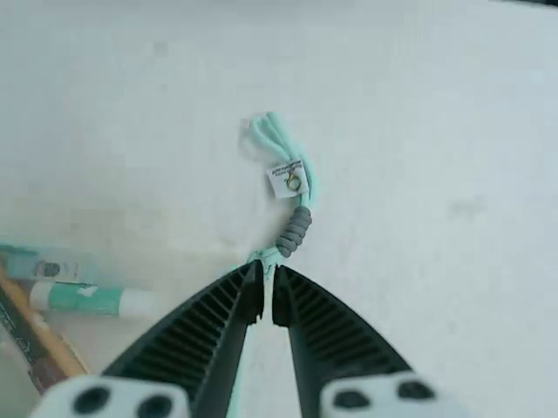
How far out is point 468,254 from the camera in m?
0.313

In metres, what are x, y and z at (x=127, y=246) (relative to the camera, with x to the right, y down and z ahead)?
(-0.122, 0.029, 0.299)

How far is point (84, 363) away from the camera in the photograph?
0.276m

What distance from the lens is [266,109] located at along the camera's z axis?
33.5 centimetres

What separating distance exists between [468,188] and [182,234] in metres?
0.235

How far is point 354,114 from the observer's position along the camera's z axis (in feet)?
1.110

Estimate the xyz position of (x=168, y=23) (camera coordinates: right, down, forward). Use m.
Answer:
(-0.106, -0.165, 0.348)

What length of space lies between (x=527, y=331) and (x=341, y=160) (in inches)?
7.63

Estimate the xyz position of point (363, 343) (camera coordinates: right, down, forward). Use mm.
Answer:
(18, 32, 93)

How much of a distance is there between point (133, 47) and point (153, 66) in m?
0.025

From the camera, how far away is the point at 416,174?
32.8 cm

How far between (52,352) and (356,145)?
0.268 meters

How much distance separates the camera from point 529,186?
331 mm

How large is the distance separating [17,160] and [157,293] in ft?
0.513

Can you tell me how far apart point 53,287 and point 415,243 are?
0.893 feet

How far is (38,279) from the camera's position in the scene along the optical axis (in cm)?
28.5

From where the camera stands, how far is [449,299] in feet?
0.995

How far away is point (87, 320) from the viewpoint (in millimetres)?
283
